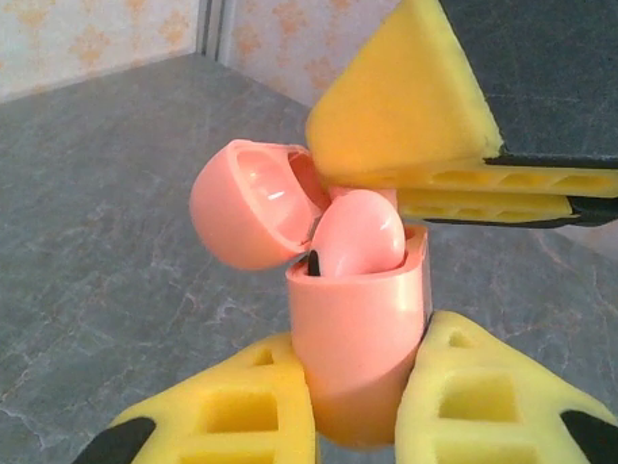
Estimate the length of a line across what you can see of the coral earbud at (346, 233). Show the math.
True size: about 1.4 cm
Edge pixels: (314, 233), (403, 233)
Size in pixels = 403 - 314 = 89 px
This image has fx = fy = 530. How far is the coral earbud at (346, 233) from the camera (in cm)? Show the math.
Depth = focal length * true size / size in pixels = 530 * 1.4 / 89 = 8.3 cm
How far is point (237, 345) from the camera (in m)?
0.395
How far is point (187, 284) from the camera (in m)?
0.432
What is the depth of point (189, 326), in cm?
39.8
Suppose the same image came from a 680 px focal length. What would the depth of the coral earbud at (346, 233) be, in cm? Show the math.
Depth = focal length * true size / size in pixels = 680 * 1.4 / 89 = 10.7 cm
